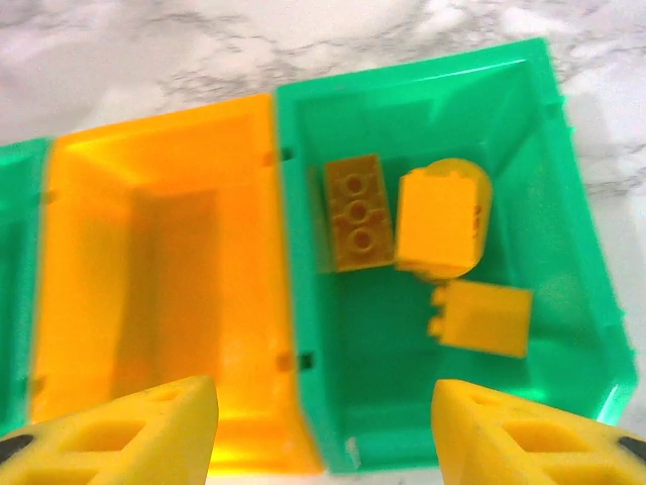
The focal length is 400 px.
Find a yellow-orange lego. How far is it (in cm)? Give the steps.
Location: (482, 317)
Endpoints: (440, 310), (529, 324)
Size in the image = √((529 - 440)² + (324 - 310)²) = 90 px
Actual size ≈ 4.1 cm
Distance = focal length · actual size / size in the image = 400 · 4.1 / 90 = 18.2 cm
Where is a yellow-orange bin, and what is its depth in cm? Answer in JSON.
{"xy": [165, 285], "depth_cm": 25.8}
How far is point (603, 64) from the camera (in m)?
0.238
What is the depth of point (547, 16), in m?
0.251
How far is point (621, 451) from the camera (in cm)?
6.0
